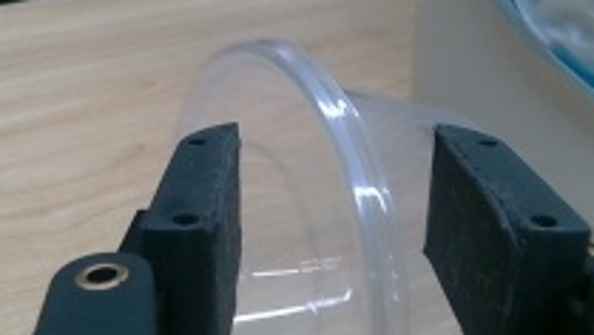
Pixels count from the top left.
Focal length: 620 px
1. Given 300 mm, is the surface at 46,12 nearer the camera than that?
no
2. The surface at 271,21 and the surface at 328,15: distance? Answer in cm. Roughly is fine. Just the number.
4
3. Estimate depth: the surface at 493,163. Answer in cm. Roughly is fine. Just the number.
9
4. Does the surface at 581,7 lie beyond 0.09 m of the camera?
yes
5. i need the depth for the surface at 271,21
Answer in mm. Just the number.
435
